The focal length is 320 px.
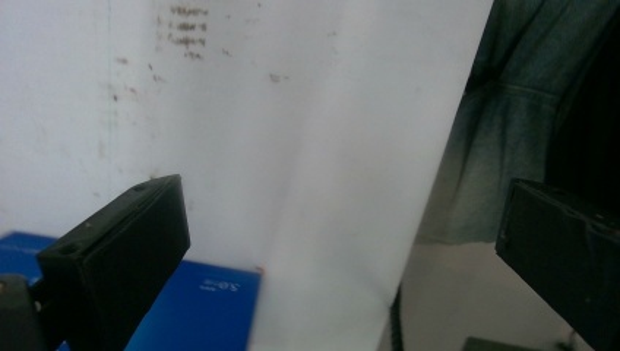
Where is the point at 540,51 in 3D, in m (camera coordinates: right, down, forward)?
(0.255, -0.138, 0.350)

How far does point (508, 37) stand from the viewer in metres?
0.366

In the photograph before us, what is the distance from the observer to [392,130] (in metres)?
0.282

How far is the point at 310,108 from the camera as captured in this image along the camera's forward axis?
0.903ft

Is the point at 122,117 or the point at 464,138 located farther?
the point at 464,138

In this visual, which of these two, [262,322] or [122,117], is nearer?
[122,117]

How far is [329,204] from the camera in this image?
302 millimetres

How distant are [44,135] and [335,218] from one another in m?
0.272

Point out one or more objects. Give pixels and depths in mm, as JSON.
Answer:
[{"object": "blue box", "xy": [203, 300], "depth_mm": 274}]

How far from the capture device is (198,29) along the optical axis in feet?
0.836

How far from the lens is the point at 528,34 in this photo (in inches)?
13.72

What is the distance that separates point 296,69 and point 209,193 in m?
0.138

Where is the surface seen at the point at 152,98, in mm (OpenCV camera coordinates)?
(-135, -66, 271)

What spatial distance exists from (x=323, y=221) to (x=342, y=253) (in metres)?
0.041

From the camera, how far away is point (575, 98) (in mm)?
339

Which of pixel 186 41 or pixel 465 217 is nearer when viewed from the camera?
pixel 186 41

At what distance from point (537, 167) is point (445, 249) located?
721 millimetres

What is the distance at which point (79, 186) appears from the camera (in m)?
0.293
